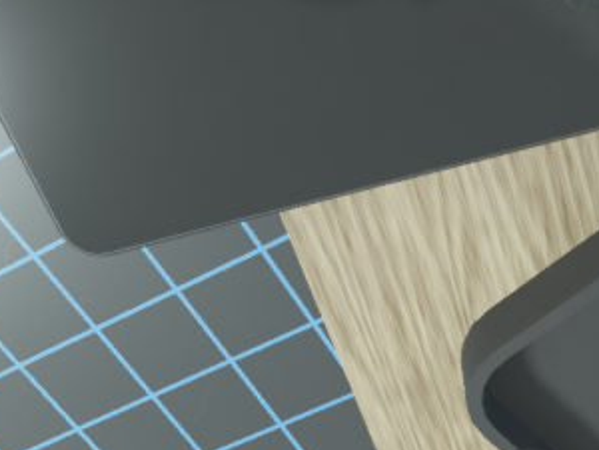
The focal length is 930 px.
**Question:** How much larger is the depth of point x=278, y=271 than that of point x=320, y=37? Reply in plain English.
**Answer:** About 4.3 cm.

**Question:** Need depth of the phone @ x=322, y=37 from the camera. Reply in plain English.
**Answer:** Depth: 21.7 cm.

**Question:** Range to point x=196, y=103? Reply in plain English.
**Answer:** Looks like 22.8 cm.

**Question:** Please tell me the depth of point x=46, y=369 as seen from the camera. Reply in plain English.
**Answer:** I'd say 28.3 cm.

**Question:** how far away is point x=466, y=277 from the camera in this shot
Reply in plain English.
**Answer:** 25.7 cm from the camera.

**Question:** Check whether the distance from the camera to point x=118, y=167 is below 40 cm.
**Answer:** Yes

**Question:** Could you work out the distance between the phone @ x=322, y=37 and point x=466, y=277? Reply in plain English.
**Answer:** Best guess: 8.1 cm.

